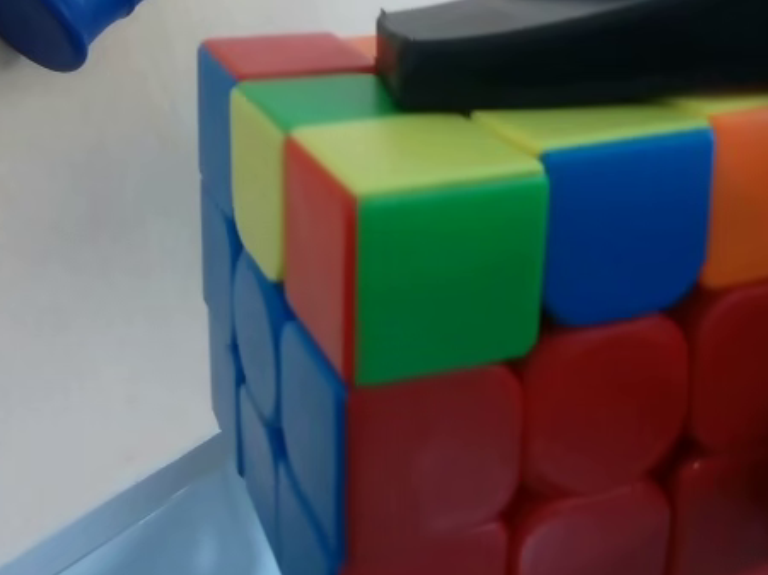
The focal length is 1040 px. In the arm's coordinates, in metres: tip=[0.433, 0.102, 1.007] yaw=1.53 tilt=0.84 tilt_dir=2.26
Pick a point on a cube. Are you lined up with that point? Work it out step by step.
Cube: pixel (529, 372)
Spot straight below the gripper: (395, 428)
Error right in the picture ~ 0.000 m
Error up in the picture ~ 0.007 m
Picture right, in the arm's axes = (cos(yaw), sin(yaw)) = (cos(1.53), sin(1.53)) = (0.041, 0.999)
Picture up, in the arm's axes = (-sin(yaw), cos(yaw)) = (-0.999, 0.041)
Move = error right * picture right + error up * picture up = 0.000 * (0.041, 0.999) + 0.007 * (-0.999, 0.041) = (-0.007, 0.000) m
Target = tip + move = (0.433, 0.102) + (-0.007, 0.000) = (0.426, 0.102) m
Distance to move = sqrt((-0.007)**2 + 0.000**2) = 0.007 m
Lined up (within 0.02 m)? 0.007 < 0.02, so yes
